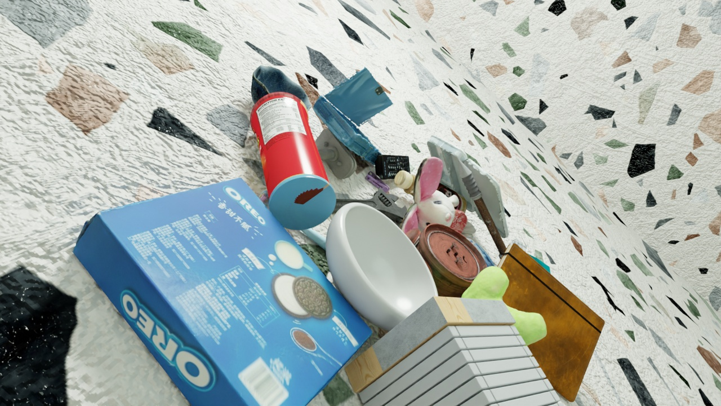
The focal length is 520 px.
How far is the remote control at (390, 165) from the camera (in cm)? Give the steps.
Edge pixels: (374, 167), (410, 167)
Real size parallel to the image plane ≈ 6.8 cm
Size in the image = 410 - 374 = 36 px
Distance from the camera = focal length × real size / size in the image = 520 × 6.8 / 36 = 98.2 cm
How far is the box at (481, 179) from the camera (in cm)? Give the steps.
Edge pixels: (427, 143), (506, 215)
Real size parallel to the image plane ≈ 21.3 cm
Size in the image = √((506 - 427)² + (215 - 143)²) = 107 px
Distance from the camera = focal length × real size / size in the image = 520 × 21.3 / 107 = 103.5 cm
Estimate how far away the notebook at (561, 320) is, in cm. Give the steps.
Edge pixels: (512, 244), (572, 401)
Real size parallel to the image plane ≈ 28.7 cm
Size in the image = √((572 - 512)² + (401 - 244)²) = 168 px
Distance from the camera = focal length × real size / size in the image = 520 × 28.7 / 168 = 88.8 cm
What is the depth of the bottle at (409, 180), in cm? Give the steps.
Edge pixels: (395, 176), (466, 210)
Real size parallel to the image plane ≈ 15.3 cm
Size in the image = √((466 - 395)² + (210 - 176)²) = 79 px
Distance from the camera = focal length × real size / size in the image = 520 × 15.3 / 79 = 100.7 cm
